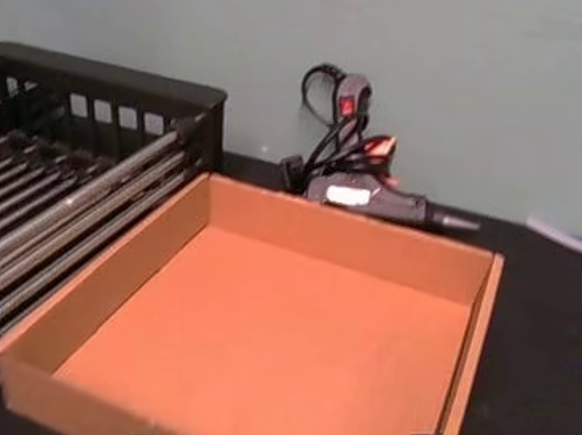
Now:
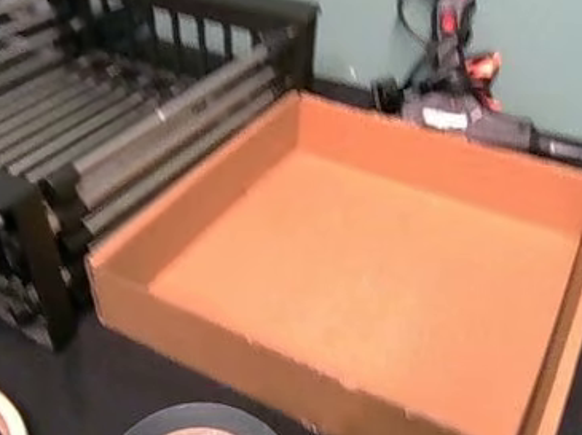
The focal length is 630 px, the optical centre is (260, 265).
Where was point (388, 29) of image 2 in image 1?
[294, 112]
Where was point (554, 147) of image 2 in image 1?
[447, 220]
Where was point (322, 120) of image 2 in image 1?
[232, 199]
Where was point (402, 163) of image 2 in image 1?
[307, 239]
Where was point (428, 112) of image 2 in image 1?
[331, 189]
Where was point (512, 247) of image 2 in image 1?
[410, 318]
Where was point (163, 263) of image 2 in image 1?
[73, 345]
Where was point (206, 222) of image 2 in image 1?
[117, 302]
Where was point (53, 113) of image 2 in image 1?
out of view
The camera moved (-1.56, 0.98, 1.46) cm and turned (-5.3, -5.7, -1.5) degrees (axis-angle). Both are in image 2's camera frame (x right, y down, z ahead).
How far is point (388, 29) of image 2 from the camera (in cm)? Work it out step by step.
Same point in image 1: (294, 112)
Lens distortion: small
With the camera's turn undone = (294, 112) rotated by (5.3, 5.7, 1.5) degrees = (364, 48)
Shift in x = 364 − 388 = -24 px
Pixels from centre = 364 − 260 = 104 px
Depth = (focal length × move right − pixels from centre × move ahead) / shift = (630 × (-1.56) − 104 × 1.46) / (-24) = (-982.8 − 151.84) / (-24) = -1134.64 / (-24) = 47.3 cm
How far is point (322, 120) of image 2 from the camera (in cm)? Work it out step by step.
Same point in image 1: (232, 199)
Lens distortion: small
With the camera's turn undone = (232, 199) rotated by (5.3, 5.7, 1.5) degrees = (297, 139)
Shift in x = 297 − 322 = -25 px
Pixels from centre = 297 − 260 = 37 px
Depth = (focal length × move right − pixels from centre × move ahead) / shift = (630 × (-1.56) − 37 × 1.46) / (-25) = (-982.8 − 54.02) / (-25) = -1036.82 / (-25) = 41.5 cm
